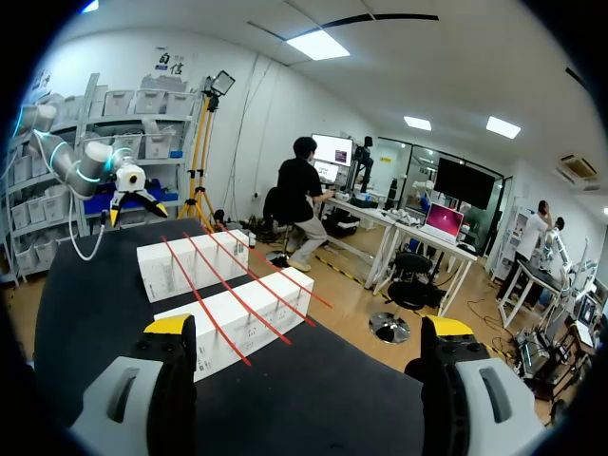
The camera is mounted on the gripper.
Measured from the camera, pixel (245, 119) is 2.40 m away.
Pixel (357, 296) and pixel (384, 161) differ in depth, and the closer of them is pixel (357, 296).
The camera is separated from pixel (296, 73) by 2.64 m.
